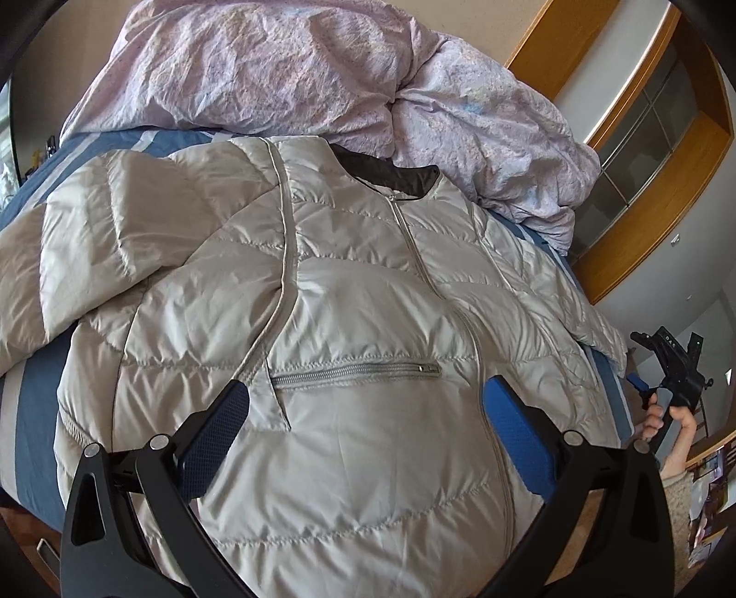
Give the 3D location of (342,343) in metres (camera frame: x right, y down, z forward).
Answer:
(-0.016, 0.028, 0.173)

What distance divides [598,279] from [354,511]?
1.775m

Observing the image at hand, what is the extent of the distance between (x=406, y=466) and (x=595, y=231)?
173.8 cm

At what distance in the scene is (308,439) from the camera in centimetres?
13.7

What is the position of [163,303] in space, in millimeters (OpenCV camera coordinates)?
(-136, 4, 152)

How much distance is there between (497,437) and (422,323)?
10.8 cm

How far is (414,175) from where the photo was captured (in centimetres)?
42.8

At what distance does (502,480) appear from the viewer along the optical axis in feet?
0.493

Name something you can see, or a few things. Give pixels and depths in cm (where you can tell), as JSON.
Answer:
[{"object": "crumpled lilac duvet", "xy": [322, 78], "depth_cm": 31.4}, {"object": "zipped chest pocket", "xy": [354, 370], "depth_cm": 16.7}, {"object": "bed", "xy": [27, 404]}]

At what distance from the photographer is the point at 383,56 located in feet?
1.107

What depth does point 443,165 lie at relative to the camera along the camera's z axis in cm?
45.0

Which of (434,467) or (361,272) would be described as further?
(361,272)

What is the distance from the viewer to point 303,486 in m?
0.118

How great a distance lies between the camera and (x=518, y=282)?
0.372 m

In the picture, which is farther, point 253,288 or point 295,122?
point 295,122

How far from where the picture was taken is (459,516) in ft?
0.387

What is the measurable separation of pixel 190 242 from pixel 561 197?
0.742 metres

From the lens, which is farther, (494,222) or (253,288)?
(494,222)
